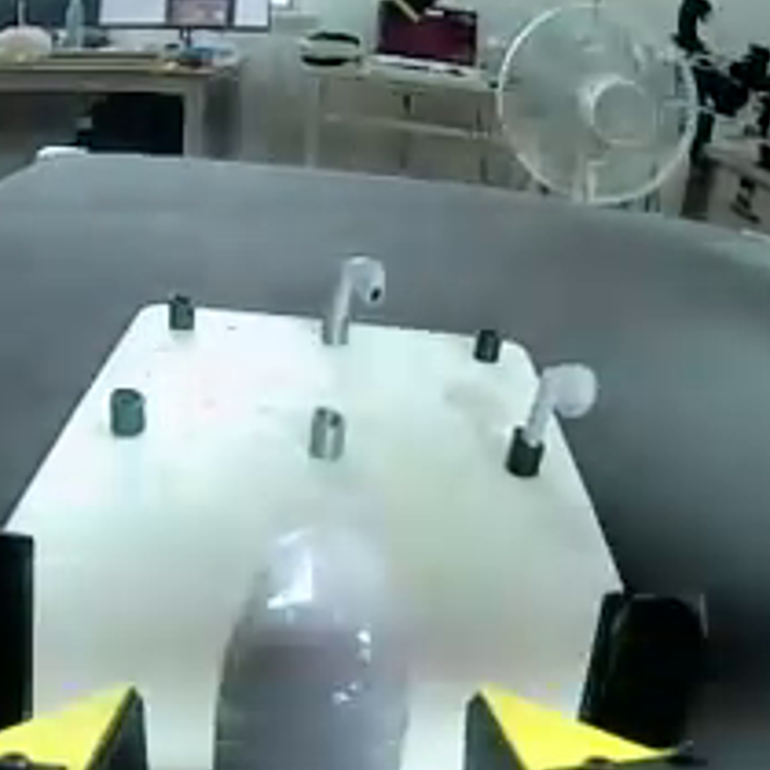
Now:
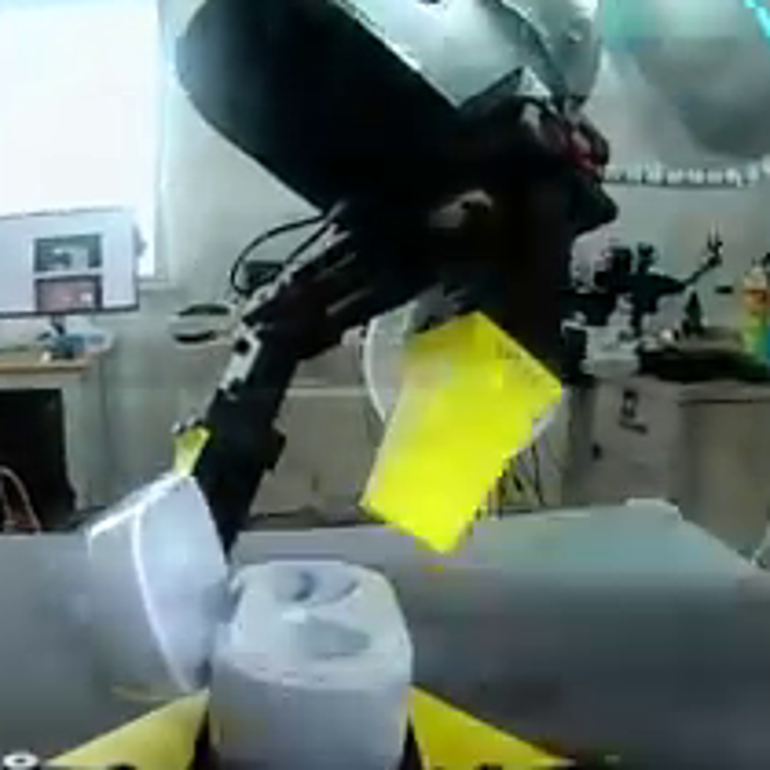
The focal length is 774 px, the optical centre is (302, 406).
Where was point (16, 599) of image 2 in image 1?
[156, 191]
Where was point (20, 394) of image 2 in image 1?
[141, 97]
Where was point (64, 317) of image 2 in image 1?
[192, 31]
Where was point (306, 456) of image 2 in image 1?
hidden
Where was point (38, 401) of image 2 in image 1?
[159, 106]
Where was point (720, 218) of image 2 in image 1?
out of view
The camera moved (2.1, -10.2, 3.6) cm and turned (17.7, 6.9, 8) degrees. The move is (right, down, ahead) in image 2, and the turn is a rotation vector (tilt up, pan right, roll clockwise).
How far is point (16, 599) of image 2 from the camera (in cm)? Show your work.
Match in image 1: (156, 191)
Lens distortion: too large to triangulate
Depth ≈ 50.1 cm
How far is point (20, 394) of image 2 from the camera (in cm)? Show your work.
Match in image 1: (141, 97)
Lens distortion: too large to triangulate
Depth ≈ 206.1 cm
